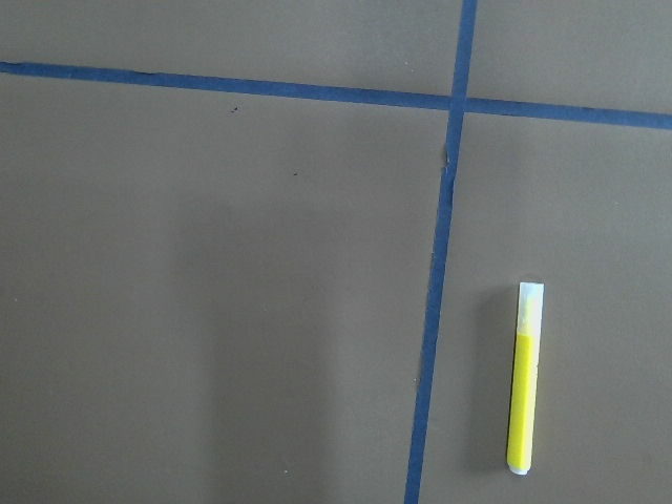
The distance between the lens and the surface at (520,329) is 33.4 centimeters.
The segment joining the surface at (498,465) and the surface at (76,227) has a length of 35.5 centimeters.
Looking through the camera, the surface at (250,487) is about 36.0 centimeters away.
